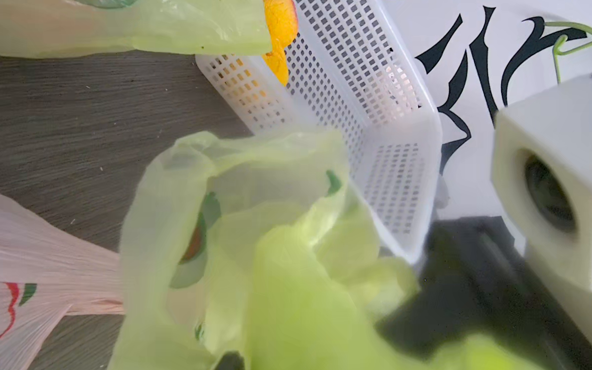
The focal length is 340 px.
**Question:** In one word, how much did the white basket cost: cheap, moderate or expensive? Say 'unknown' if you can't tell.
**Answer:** Unknown

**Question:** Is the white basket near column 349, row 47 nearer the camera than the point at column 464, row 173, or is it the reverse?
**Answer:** The white basket near column 349, row 47.

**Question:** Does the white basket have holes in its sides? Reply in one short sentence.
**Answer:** Yes, its sides are full of small holes.

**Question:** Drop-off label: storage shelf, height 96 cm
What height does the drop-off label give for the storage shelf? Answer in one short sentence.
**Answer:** The label gives a height of 96 cm.

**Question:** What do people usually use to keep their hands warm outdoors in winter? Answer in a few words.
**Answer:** Gloves or mittens

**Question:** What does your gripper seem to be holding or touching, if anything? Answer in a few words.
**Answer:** A yellow-green plastic bag, it seems

